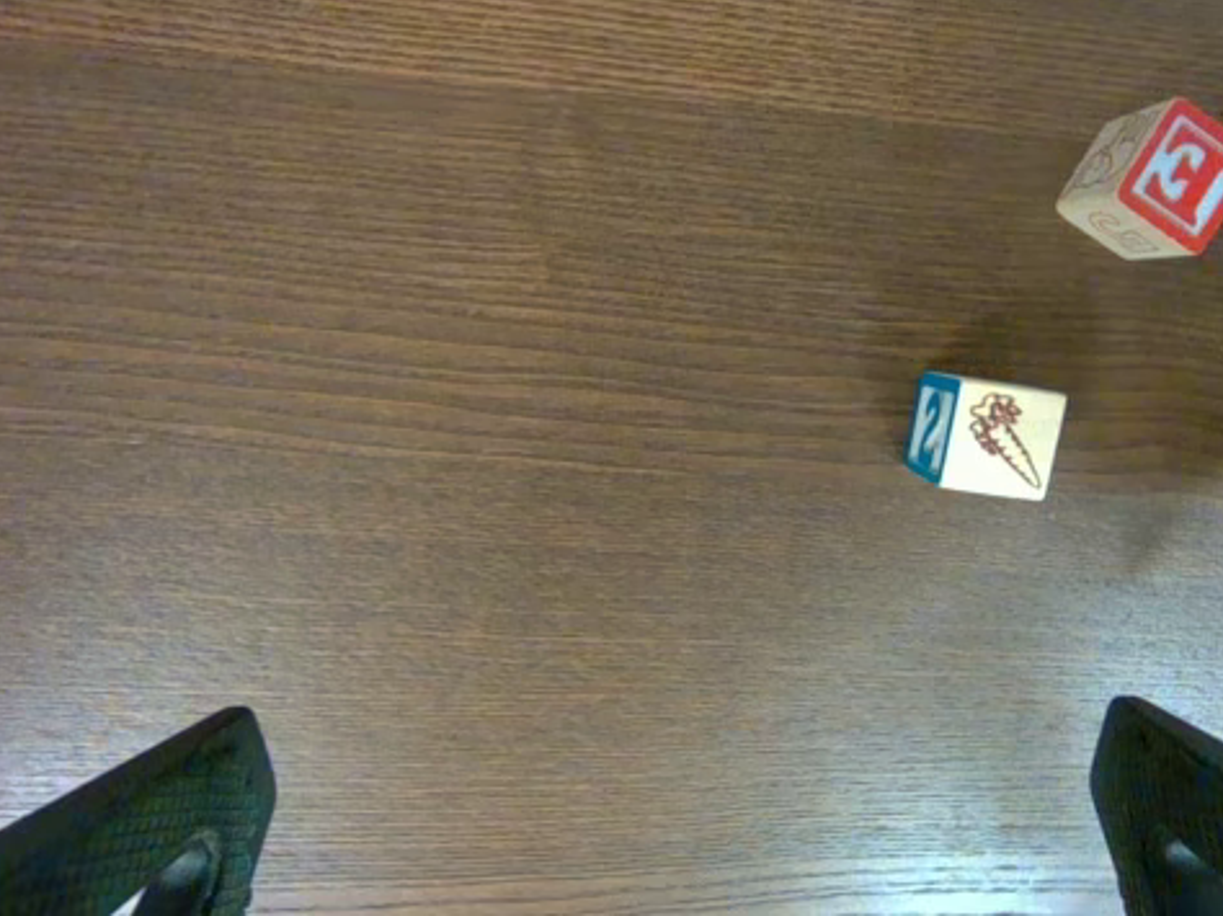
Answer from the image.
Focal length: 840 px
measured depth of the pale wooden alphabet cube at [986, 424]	22.4 cm.
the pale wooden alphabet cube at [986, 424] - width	3.8 cm.
